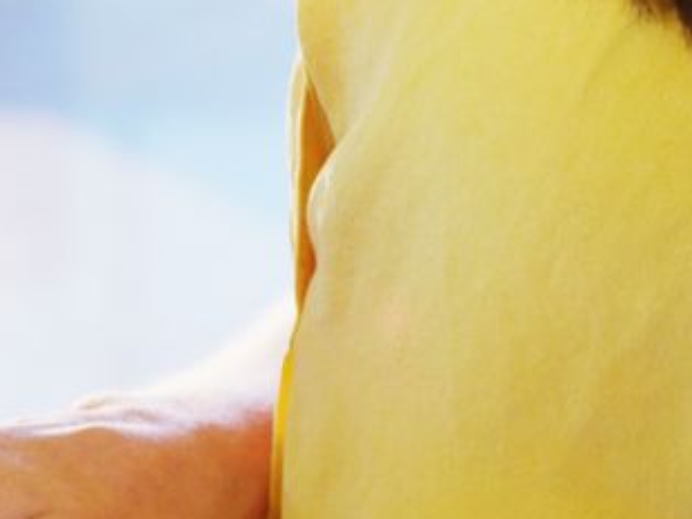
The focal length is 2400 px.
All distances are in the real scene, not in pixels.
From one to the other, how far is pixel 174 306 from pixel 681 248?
9.43 feet

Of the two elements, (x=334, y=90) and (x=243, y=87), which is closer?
(x=334, y=90)

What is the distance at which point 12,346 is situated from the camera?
10.7ft

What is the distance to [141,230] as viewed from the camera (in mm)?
3800

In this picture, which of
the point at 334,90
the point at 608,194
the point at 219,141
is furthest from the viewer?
the point at 219,141

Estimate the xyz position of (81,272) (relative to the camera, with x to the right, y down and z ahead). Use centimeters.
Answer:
(-40, 2, 358)

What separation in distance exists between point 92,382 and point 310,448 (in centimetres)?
246

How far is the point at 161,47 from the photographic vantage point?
4999 mm

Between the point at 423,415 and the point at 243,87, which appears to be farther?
the point at 243,87

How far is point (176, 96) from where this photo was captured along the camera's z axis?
4604 mm

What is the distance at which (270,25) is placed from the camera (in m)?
5.28

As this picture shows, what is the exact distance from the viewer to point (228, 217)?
3.91 m

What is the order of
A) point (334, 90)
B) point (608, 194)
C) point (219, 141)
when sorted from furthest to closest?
point (219, 141) → point (334, 90) → point (608, 194)

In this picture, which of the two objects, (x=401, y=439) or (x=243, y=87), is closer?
(x=401, y=439)

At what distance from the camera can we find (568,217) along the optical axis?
615 mm

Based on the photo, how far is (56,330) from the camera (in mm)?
3338

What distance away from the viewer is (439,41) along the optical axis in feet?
2.15

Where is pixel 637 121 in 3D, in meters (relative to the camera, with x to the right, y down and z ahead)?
(0.07, -0.03, 0.61)

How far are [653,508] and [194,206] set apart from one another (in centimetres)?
334

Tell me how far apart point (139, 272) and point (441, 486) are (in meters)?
2.95

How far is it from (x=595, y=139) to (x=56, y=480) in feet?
0.68

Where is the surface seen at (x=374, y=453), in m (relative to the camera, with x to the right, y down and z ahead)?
(0.01, 0.05, 0.68)

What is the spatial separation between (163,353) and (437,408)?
263 cm
